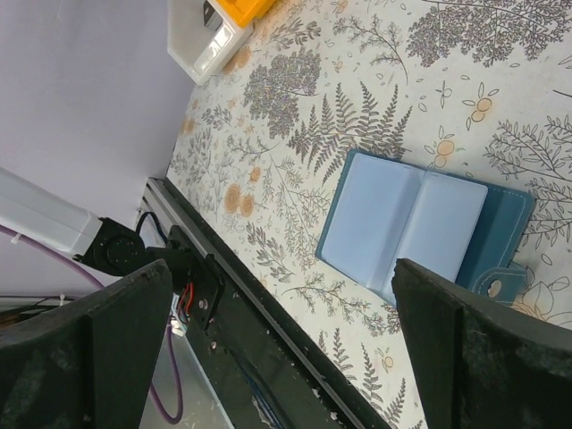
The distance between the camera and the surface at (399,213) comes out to 28.2 centimeters.
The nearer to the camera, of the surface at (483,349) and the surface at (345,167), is the surface at (483,349).
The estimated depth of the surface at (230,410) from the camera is 43.0 centimeters.
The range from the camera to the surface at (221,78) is 59.0 centimeters.
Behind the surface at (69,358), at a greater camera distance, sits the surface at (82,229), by 37.7 centimeters.
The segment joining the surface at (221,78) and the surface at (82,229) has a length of 29.9 centimeters.
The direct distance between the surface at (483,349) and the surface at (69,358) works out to 8.7 centimeters.
